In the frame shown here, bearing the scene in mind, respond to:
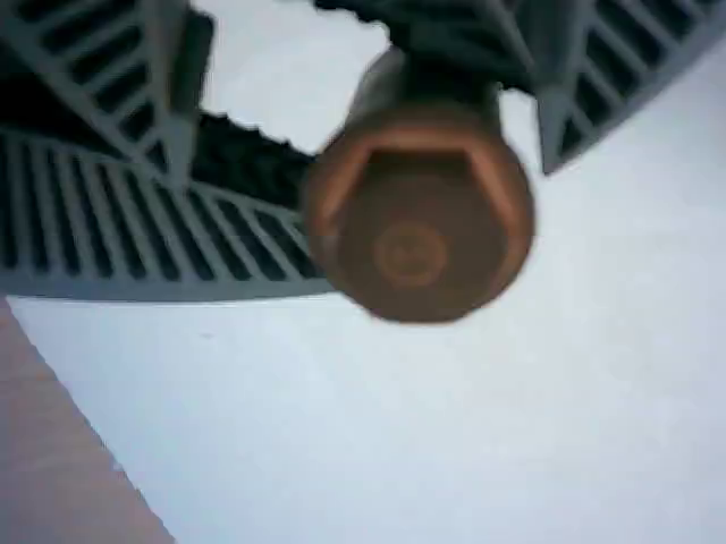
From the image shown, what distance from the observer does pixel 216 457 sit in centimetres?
20.5

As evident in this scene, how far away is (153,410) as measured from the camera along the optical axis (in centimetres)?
20.7

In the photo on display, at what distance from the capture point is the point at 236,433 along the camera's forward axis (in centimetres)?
21.2

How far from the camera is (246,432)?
214 mm

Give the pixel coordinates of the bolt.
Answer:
(419,228)

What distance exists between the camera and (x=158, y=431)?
203 mm

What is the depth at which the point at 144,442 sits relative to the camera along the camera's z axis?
0.199m

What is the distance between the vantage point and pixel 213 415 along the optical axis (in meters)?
0.213
